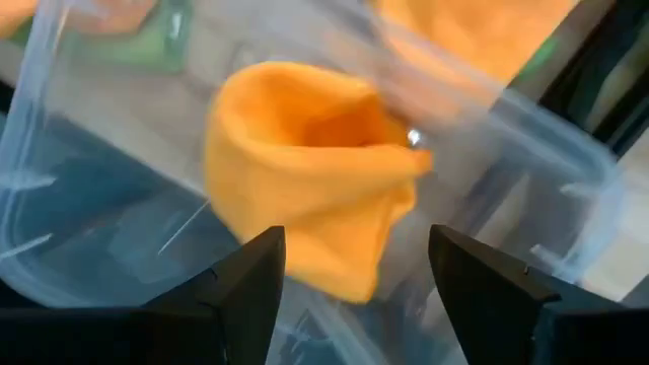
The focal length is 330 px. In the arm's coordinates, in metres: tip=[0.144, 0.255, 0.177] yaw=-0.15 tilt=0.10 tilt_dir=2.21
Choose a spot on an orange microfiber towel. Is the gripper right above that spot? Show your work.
Orange microfiber towel: pixel (314, 166)
Spot straight below the gripper: (361, 170)
Gap right in the image ≈ -0.027 m
Gap up in the image ≈ 0.003 m
Image right, in the arm's axes = (cos(yaw), sin(yaw)) = (cos(-0.15), sin(-0.15)) = (0.989, -0.149)
Image up, in the arm's axes = (-sin(yaw), cos(yaw)) = (0.149, 0.989)
Move = gap right × image right + gap up × image up = -0.027 × (0.989, -0.149) + 0.003 × (0.149, 0.989) = (-0.026, 0.007) m
New position = tip + move = (0.144, 0.255) + (-0.026, 0.007) = (0.118, 0.262) m
Distance to move = √((-0.026)² + 0.007²) = 0.027 m
Lined up (within 0.02 m)? 0.027 ≥ 0.02, so no
